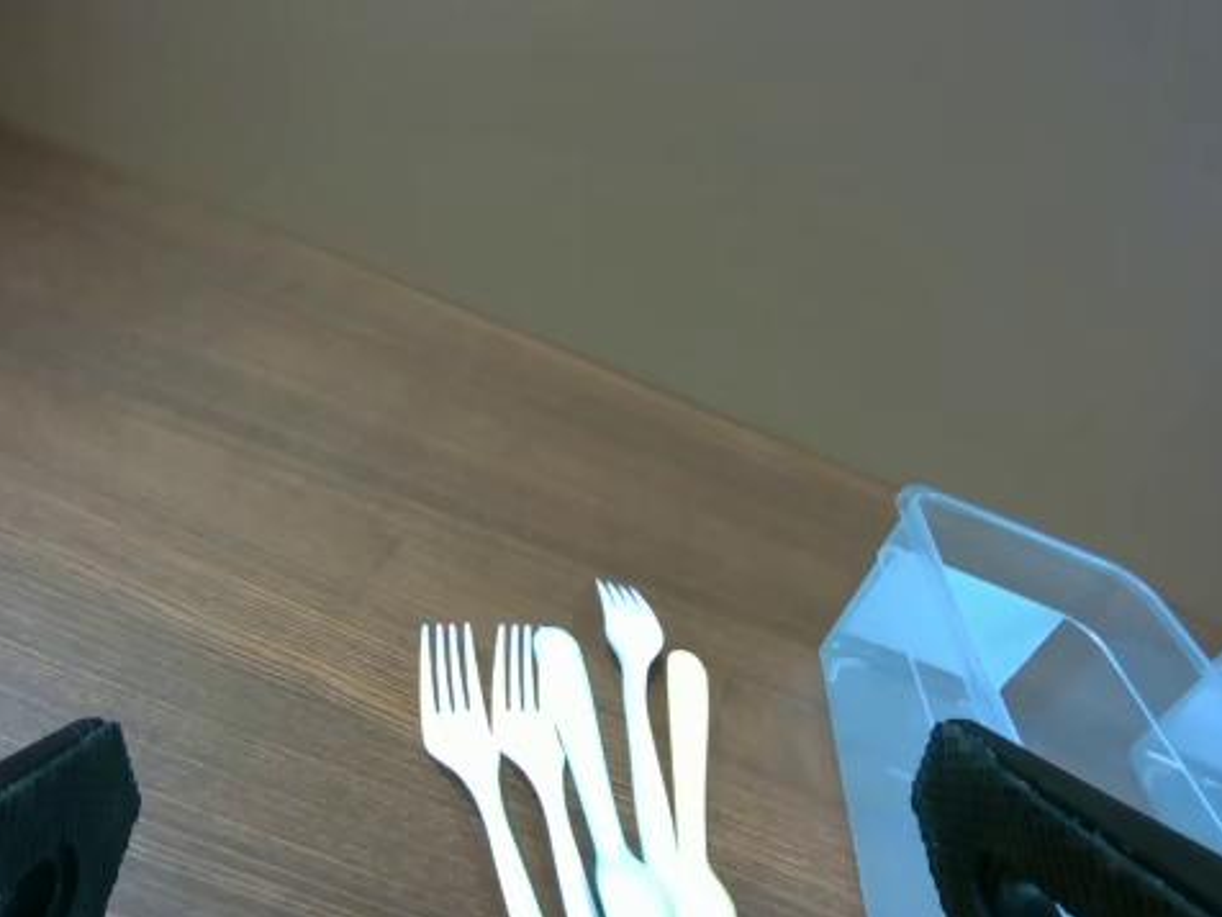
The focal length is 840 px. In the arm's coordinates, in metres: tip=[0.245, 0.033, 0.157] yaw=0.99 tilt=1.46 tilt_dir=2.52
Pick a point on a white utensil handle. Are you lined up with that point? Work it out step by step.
White utensil handle: at (689, 676)
Going straight down, the gripper lands: below the picture
Error right in the picture ≈ 0.132 m
Error up in the picture ≈ 0.198 m
Picture right, in the arm's axes = (cos(yaw), sin(yaw)) = (cos(0.99), sin(0.99)) = (0.549, 0.836)
Picture up, in the arm's axes = (-sin(yaw), cos(yaw)) = (-0.836, 0.549)
Move = error right × picture right + error up × picture up = 0.132 × (0.549, 0.836) + 0.198 × (-0.836, 0.549) = (-0.093, 0.219) m
Target = tip + move = (0.245, 0.033) + (-0.093, 0.219) = (0.152, 0.252) m
Distance to move = √((-0.093)² + 0.219²) = 0.238 m
Lined up (within 0.02 m)? 0.238 ≥ 0.02, so no
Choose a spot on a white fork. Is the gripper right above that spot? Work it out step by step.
White fork: at (460, 743)
Going straight down, the gripper lands: below the picture
Error right in the picture ≈ 0.034 m
Error up in the picture ≈ 0.138 m
Picture right, in the arm's axes = (cos(yaw), sin(yaw)) = (cos(0.99), sin(0.99)) = (0.549, 0.836)
Picture up, in the arm's axes = (-sin(yaw), cos(yaw)) = (-0.836, 0.549)
Move = error right × picture right + error up × picture up = 0.034 × (0.549, 0.836) + 0.138 × (-0.836, 0.549) = (-0.097, 0.104) m
Target = tip + move = (0.245, 0.033) + (-0.097, 0.104) = (0.148, 0.137) m
Distance to move = √((-0.097)² + 0.104²) = 0.142 m
Lined up (within 0.02 m)? 0.142 ≥ 0.02, so no
